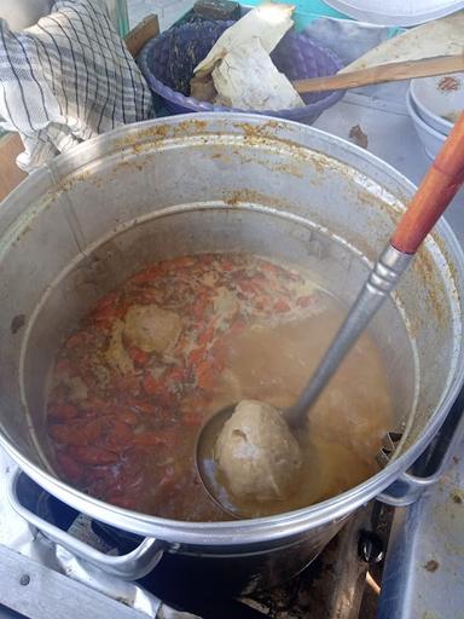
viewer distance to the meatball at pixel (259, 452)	26.7 in
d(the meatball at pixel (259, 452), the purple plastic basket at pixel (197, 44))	21.1 in
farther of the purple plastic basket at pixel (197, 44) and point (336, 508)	The purple plastic basket at pixel (197, 44)
